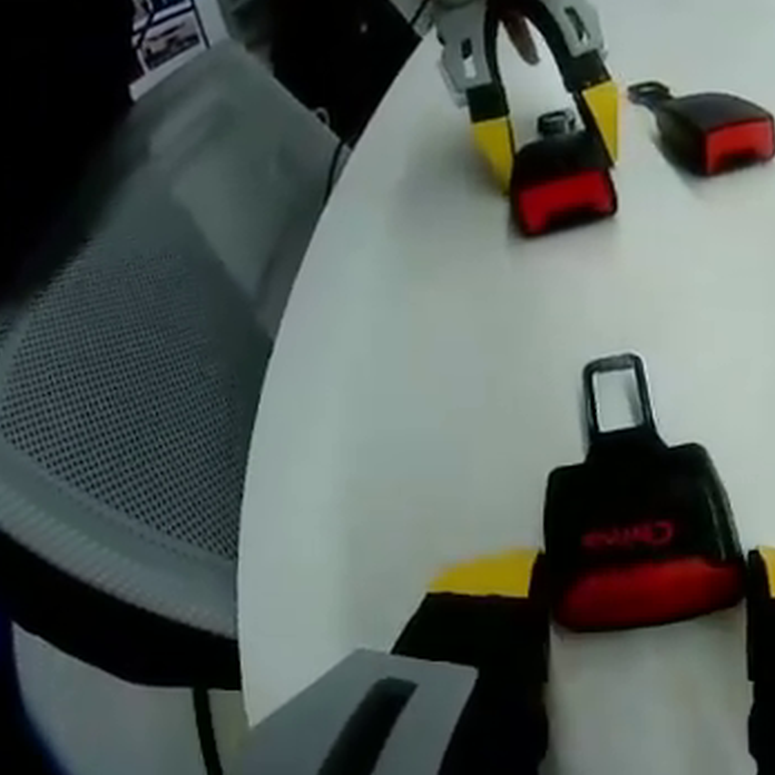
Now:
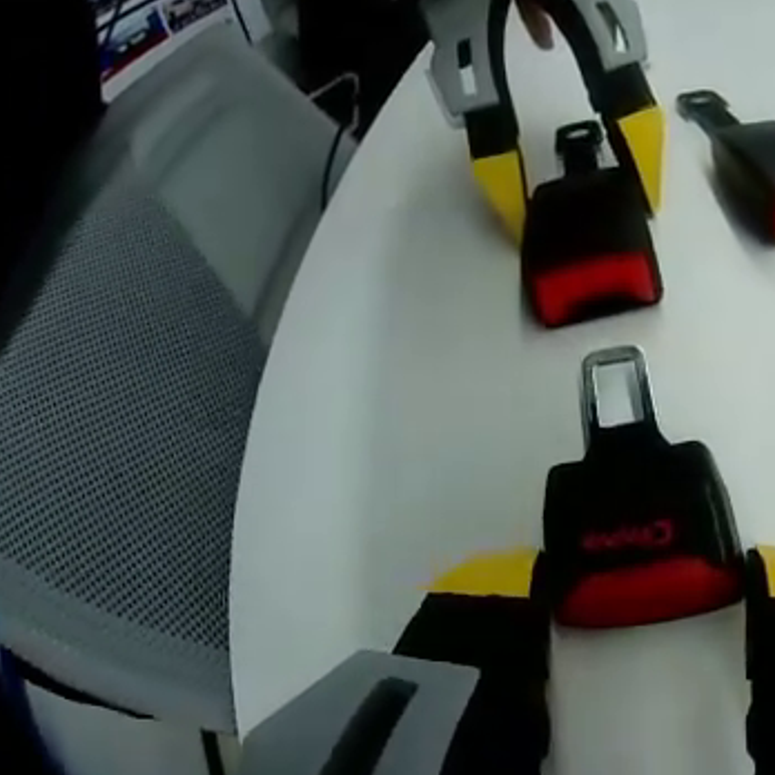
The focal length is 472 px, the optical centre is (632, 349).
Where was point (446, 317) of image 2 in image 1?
[450, 249]
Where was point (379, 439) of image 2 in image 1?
[397, 336]
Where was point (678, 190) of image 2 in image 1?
[630, 150]
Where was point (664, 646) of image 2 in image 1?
moved
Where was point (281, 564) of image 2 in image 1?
[302, 451]
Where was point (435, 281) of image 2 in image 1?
[438, 228]
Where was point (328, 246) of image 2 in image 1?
[337, 221]
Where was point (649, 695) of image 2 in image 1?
moved
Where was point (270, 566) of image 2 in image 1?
[291, 457]
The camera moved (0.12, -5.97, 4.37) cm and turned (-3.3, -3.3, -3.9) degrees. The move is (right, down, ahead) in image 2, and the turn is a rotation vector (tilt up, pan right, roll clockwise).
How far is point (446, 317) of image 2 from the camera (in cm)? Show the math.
Same point in image 1: (450, 249)
Lens distortion: too large to triangulate
Estimated depth ≈ 19.4 cm
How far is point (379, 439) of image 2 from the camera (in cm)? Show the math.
Same point in image 1: (397, 336)
Lens distortion: too large to triangulate
Estimated depth ≈ 16.2 cm
